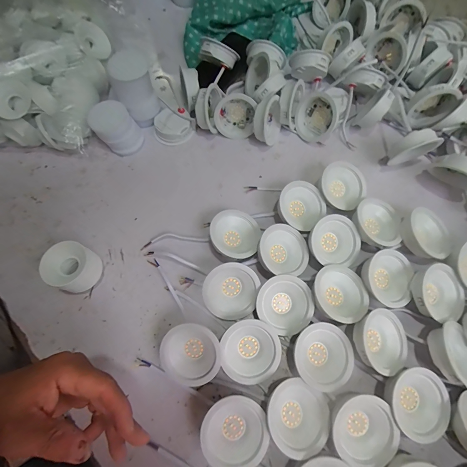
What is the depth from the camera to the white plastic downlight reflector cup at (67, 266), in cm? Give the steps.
Edges: (38, 266), (103, 266)
Actual span across the line of sight ≈ 8.5 cm
Apparent span = 103 − 38 = 65 px
Focal length ≈ 280 px
Distance from the camera = focal length × actual span ÷ apparent span = 280 × 8.5 ÷ 65 = 36.6 cm
